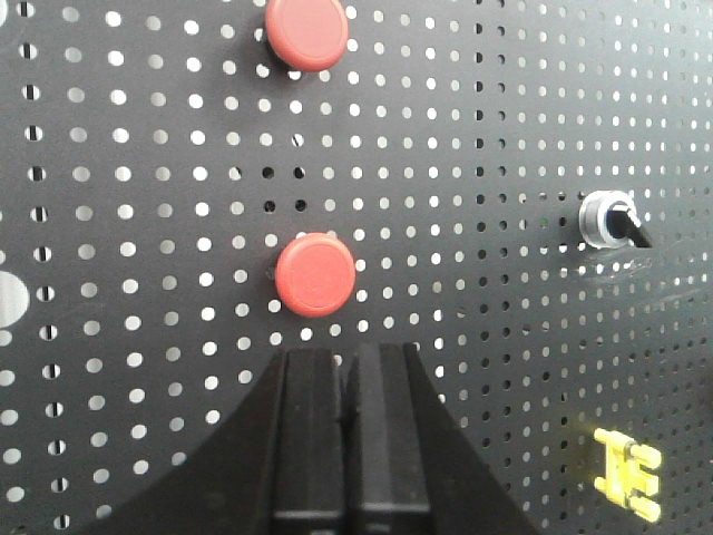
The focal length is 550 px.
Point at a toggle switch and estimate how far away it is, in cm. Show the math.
Location: (609, 222)
Opposite edges: (616, 191), (616, 247)
Span in pixels = 247 - 191 = 56 px
Physical span ≈ 3.5 cm
Distance from the camera = focal length * physical span / span in pixels = 550 * 3.5 / 56 = 34.4 cm
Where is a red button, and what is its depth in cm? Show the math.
Location: (315, 273)
Opposite edges: (315, 233), (315, 317)
Span in pixels = 317 - 233 = 84 px
Physical span ≈ 3.9 cm
Distance from the camera = focal length * physical span / span in pixels = 550 * 3.9 / 84 = 25.5 cm
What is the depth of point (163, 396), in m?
0.246
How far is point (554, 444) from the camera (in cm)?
35.7
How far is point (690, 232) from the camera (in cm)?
41.5
